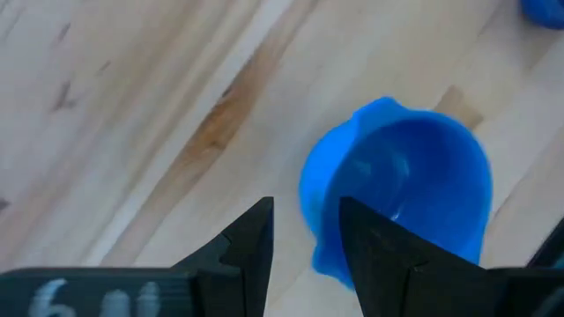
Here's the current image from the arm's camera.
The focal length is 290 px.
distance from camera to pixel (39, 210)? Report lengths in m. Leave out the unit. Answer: 0.122
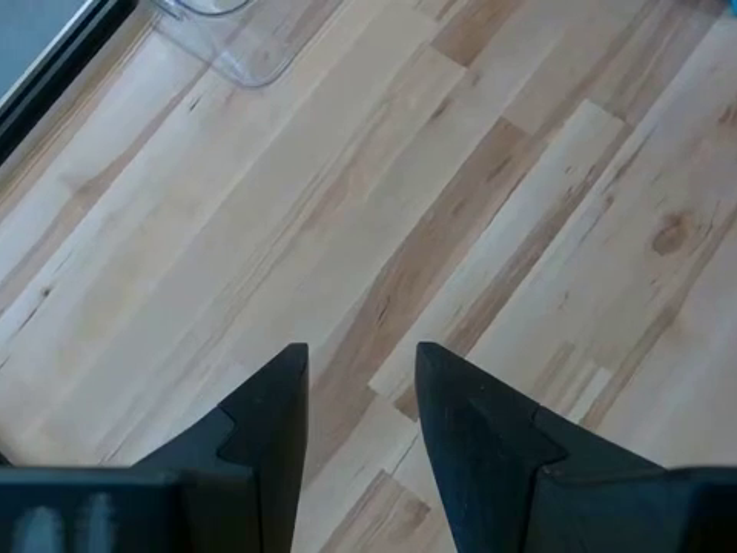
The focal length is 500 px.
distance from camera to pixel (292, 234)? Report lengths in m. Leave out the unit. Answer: 0.389
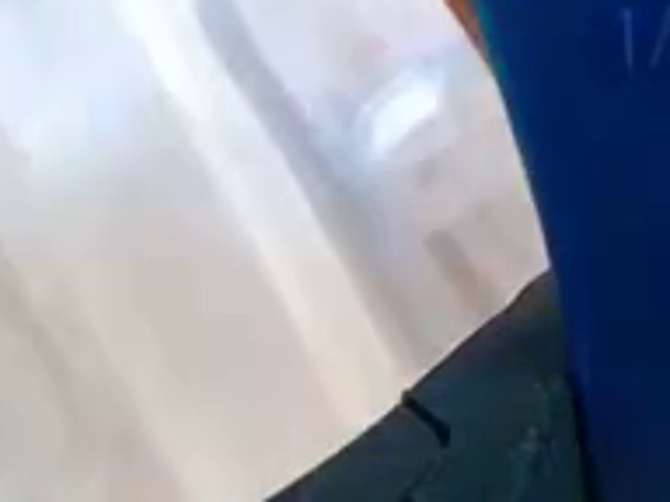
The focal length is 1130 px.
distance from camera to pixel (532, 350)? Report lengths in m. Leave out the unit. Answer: 0.084
